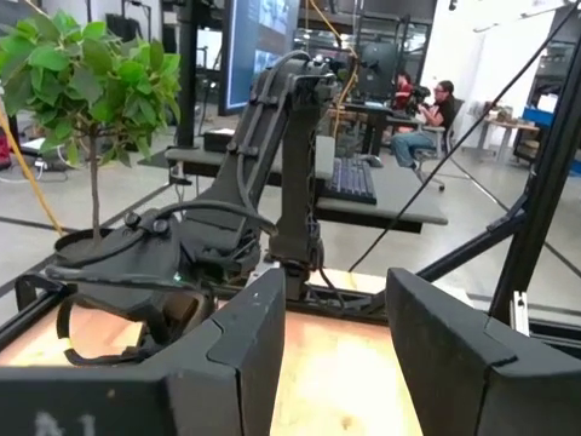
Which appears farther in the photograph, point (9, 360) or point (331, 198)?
point (331, 198)

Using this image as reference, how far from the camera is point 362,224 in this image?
1080 mm

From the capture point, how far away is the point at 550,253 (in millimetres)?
3338

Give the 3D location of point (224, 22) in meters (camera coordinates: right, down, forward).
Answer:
(-0.151, -0.451, 0.909)

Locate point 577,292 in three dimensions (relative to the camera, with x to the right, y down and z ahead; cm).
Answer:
(205.2, 53.2, 270.6)

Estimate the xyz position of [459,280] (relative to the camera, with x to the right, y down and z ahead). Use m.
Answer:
(1.153, 0.426, 2.631)

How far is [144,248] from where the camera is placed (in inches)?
10.93

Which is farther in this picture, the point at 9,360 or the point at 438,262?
the point at 438,262

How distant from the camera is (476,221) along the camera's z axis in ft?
12.694

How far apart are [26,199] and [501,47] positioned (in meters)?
5.747

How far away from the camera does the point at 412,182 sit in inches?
53.77

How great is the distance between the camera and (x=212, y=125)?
3.802ft

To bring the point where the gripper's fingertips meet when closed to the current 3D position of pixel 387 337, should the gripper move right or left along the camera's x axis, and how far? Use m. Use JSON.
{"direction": "right", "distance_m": 0.151}

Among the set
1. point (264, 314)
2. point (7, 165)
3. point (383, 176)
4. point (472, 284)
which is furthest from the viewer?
point (7, 165)

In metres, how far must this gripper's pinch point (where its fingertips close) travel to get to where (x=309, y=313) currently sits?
0.601

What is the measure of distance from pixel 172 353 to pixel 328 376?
0.538m

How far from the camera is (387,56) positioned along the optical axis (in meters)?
3.526

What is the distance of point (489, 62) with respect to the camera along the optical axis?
5.229 metres

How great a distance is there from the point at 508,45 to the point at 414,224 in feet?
17.504

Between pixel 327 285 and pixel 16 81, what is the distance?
1.838 ft

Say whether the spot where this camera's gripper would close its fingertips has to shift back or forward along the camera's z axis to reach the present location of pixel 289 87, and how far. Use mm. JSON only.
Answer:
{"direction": "forward", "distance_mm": 320}

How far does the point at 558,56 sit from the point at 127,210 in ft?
18.121

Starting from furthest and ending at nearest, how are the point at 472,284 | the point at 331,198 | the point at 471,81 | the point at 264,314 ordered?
the point at 471,81 > the point at 472,284 > the point at 331,198 > the point at 264,314

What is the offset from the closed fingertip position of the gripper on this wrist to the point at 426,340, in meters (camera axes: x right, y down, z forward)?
(0.014, 0.005, -0.030)

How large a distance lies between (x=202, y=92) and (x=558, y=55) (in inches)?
222.74

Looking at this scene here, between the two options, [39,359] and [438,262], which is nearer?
[39,359]

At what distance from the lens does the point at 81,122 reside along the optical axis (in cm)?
50.6
